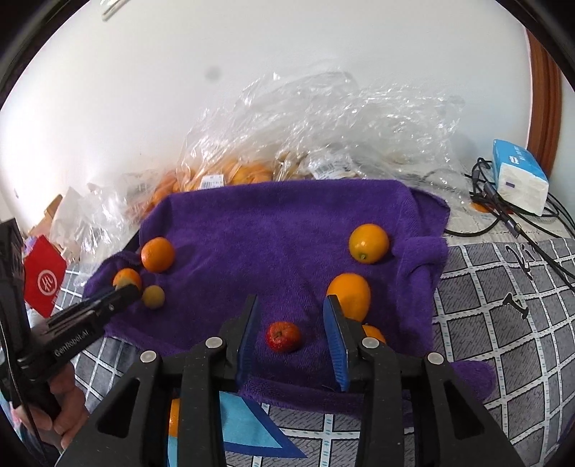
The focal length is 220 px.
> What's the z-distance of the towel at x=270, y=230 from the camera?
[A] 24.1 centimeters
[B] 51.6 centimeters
A
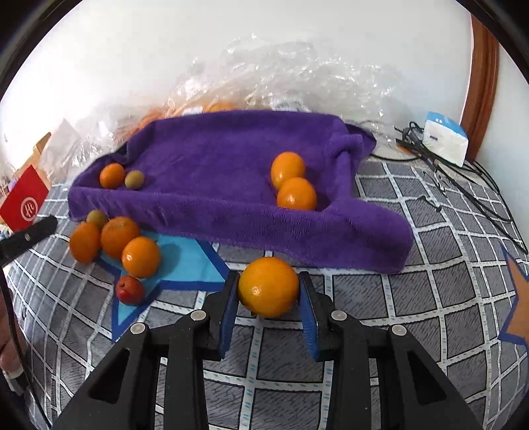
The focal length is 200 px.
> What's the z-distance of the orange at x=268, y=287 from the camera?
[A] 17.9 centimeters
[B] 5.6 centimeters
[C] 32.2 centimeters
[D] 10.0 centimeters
D
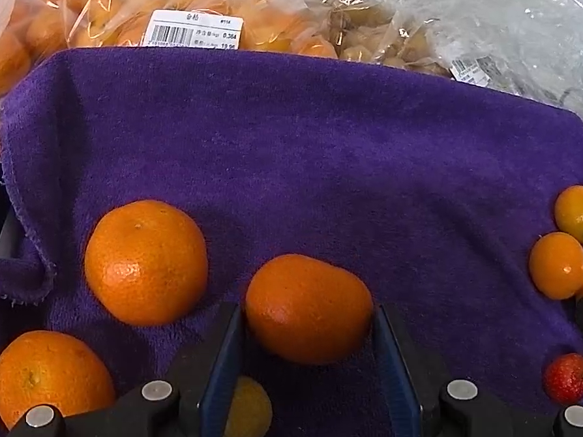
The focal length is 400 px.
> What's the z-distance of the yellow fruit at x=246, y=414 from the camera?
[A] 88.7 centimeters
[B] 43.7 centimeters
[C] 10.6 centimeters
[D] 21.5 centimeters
C
